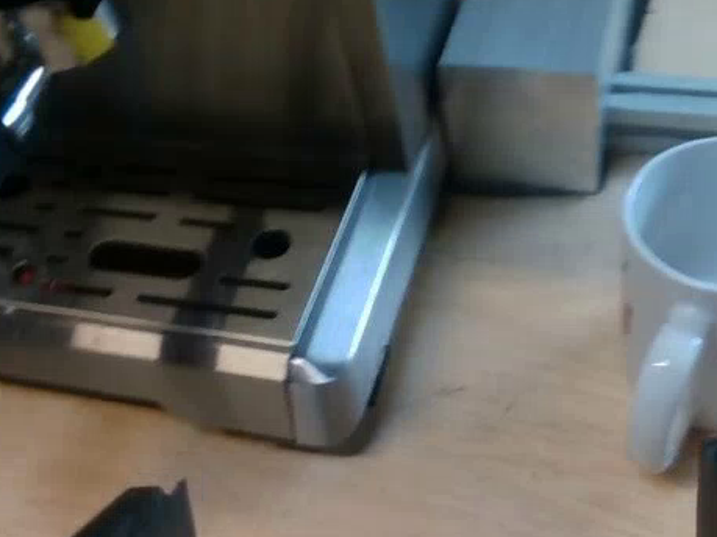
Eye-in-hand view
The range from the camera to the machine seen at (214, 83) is 45.8 centimetres.
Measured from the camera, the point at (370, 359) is 41.3 centimetres away.
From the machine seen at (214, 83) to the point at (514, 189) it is 16.3 centimetres.
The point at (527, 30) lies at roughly 46.8 centimetres from the camera.
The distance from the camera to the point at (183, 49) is 44.7 centimetres.
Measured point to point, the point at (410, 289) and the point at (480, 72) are 11.0 centimetres apart.
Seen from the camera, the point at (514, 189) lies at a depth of 50.6 centimetres.
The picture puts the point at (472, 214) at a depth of 50.3 centimetres.
